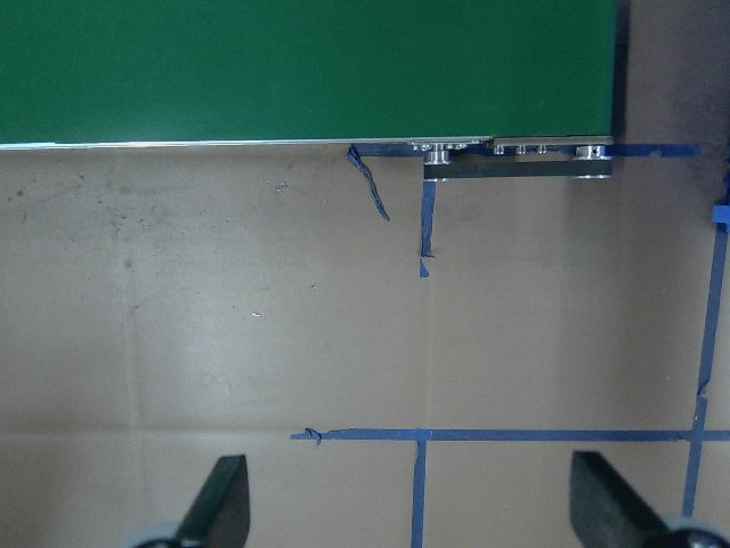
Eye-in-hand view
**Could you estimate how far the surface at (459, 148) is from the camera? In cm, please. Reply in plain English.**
From where the picture was taken, the surface at (459, 148) is about 37.3 centimetres away.

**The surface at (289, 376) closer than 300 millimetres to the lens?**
No

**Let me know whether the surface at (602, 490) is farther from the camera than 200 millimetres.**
No

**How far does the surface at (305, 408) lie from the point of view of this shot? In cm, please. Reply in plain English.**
From the lens, the surface at (305, 408) is about 45.8 centimetres away.

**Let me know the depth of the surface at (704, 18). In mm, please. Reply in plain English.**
The z-distance from the camera to the surface at (704, 18) is 401 millimetres.

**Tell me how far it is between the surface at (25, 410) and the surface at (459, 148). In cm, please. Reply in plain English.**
A straight line from the surface at (25, 410) to the surface at (459, 148) would be 42.6 centimetres long.

